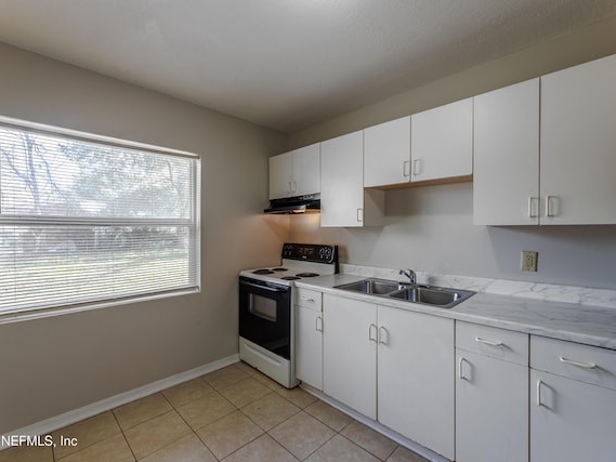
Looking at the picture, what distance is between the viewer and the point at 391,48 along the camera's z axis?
6.14 feet

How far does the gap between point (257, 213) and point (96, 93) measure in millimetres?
1691

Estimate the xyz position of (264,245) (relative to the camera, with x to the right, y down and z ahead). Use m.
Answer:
(-0.50, 0.16, 3.26)

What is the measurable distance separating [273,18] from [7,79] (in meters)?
1.74

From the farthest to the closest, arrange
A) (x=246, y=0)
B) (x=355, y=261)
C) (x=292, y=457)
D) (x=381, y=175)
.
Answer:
(x=355, y=261) → (x=381, y=175) → (x=292, y=457) → (x=246, y=0)

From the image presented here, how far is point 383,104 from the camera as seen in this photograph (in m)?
2.62

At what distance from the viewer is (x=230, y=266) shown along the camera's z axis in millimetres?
2943

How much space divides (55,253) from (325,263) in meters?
2.18

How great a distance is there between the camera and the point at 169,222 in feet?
8.42

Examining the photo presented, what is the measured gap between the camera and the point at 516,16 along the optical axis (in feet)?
5.26

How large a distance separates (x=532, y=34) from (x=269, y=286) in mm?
2571

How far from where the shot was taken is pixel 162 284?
2.54 meters

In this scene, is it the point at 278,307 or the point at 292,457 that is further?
the point at 278,307

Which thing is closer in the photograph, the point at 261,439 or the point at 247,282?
the point at 261,439

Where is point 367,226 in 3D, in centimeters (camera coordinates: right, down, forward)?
(54, -4, 262)

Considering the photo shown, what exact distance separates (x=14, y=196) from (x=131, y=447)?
1.79m

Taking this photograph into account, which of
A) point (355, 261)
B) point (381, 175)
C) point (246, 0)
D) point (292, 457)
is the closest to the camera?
point (246, 0)

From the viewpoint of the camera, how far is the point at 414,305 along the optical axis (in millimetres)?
1733

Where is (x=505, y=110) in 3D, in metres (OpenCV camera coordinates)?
(1.14, -0.70, 1.68)

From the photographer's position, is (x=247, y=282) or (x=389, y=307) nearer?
(x=389, y=307)

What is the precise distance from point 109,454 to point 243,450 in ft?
2.64

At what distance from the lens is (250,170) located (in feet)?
10.2

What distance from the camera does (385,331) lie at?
1.87 meters
